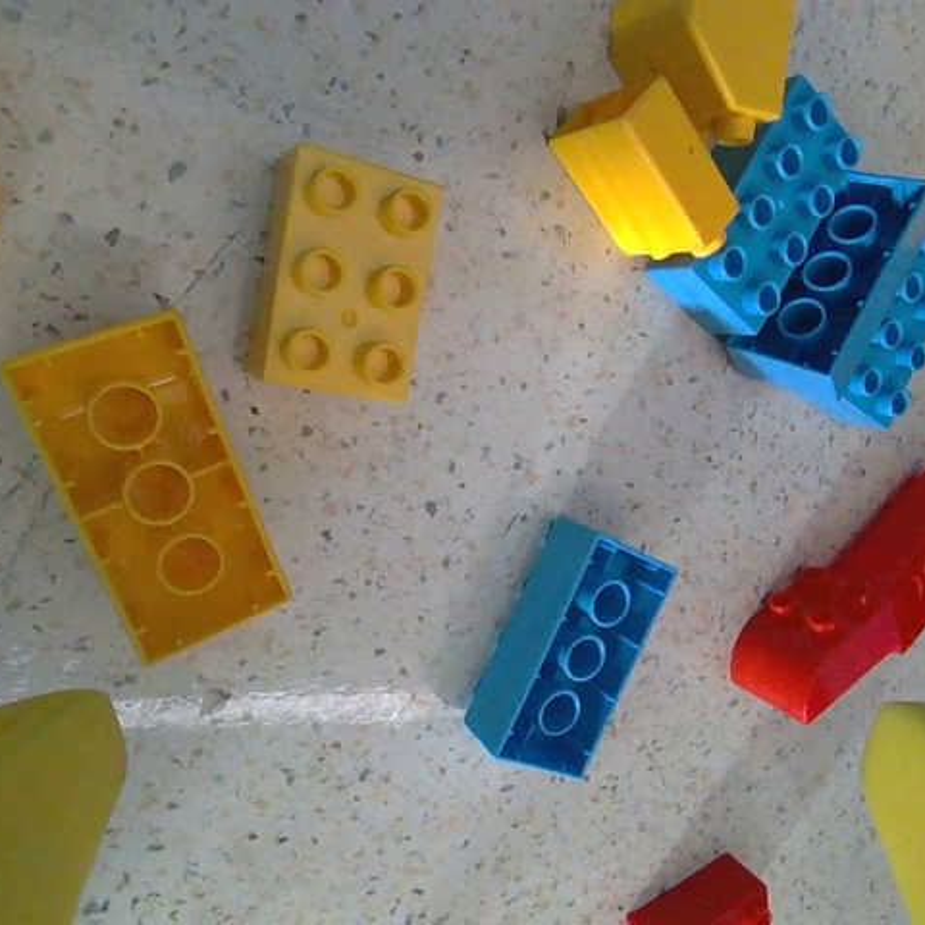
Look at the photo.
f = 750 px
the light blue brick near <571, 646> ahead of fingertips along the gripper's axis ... 9 centimeters
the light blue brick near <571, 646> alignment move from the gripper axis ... right 2 centimeters, down 6 centimeters
